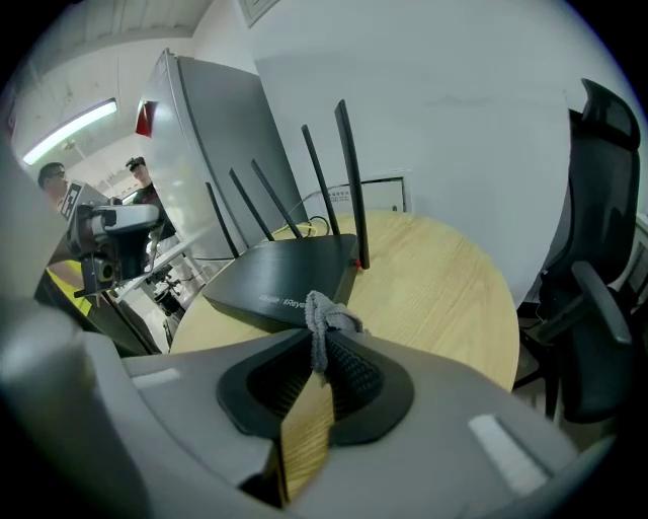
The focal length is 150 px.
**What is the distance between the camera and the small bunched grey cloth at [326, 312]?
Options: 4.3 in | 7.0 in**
4.3 in

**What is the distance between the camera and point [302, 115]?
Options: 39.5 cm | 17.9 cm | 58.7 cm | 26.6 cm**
39.5 cm

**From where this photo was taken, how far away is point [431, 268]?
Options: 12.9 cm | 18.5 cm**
18.5 cm

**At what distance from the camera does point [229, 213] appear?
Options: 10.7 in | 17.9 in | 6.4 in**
17.9 in

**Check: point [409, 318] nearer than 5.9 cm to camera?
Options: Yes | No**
No

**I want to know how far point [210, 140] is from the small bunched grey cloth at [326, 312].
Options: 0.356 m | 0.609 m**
0.609 m

